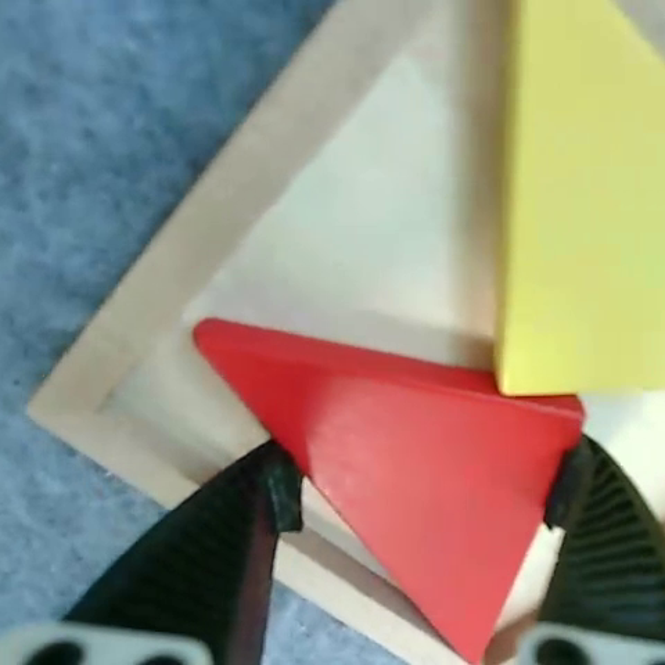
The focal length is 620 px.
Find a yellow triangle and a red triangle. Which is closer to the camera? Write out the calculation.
Yellow triangle: at (617, 220), depth ≈ 8.5 cm
Red triangle: at (383, 438), depth ≈ 10.8 cm
Comparison: 8.5 < 10.8
Answer: yellow triangle
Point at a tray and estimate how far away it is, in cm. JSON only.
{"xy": [148, 304], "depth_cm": 9.9}
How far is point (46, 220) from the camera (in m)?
0.096
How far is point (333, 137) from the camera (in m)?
0.087
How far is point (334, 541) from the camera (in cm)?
12.8
